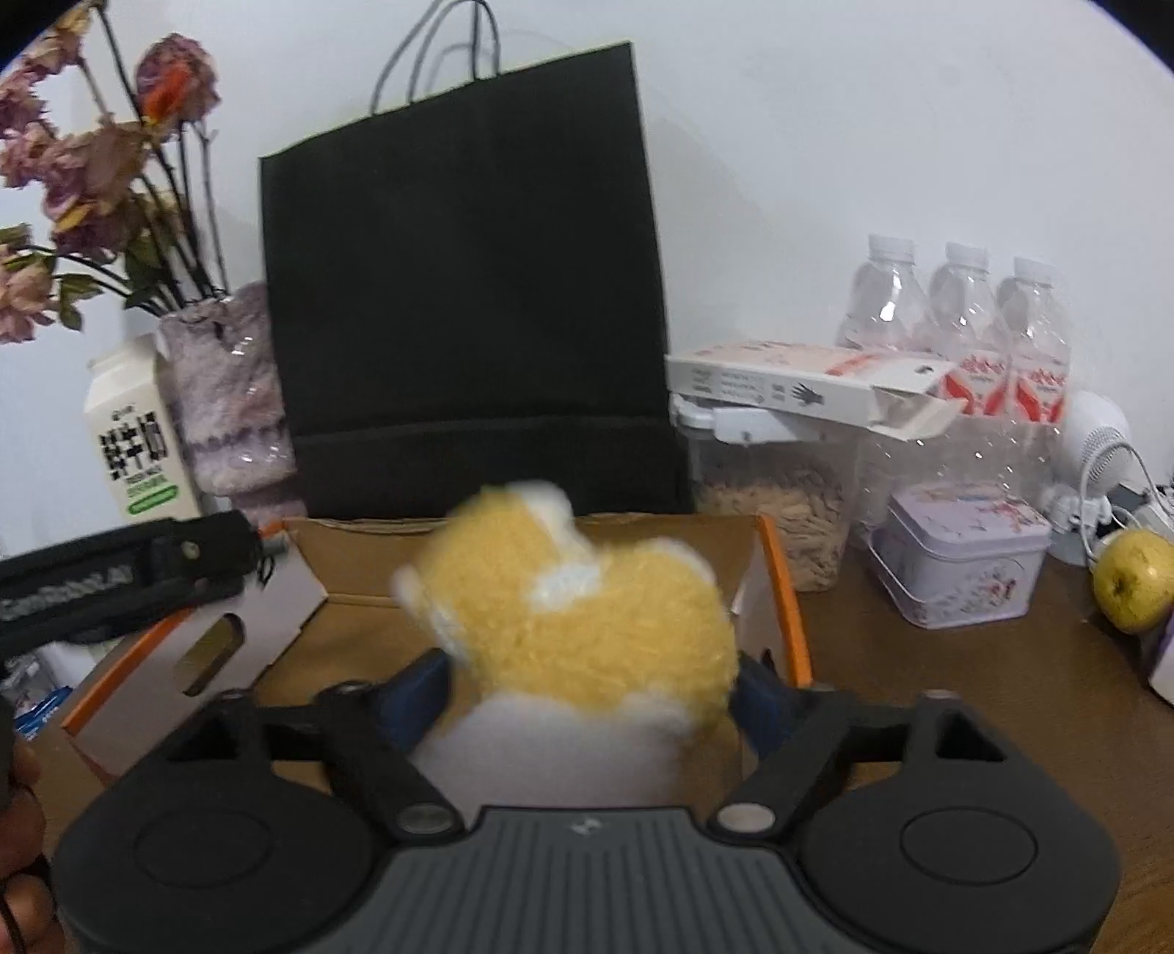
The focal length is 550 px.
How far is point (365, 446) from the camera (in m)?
0.322
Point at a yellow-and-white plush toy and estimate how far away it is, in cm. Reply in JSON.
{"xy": [596, 654], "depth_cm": 10.3}
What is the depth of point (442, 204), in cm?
24.7
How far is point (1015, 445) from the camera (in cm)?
30.3
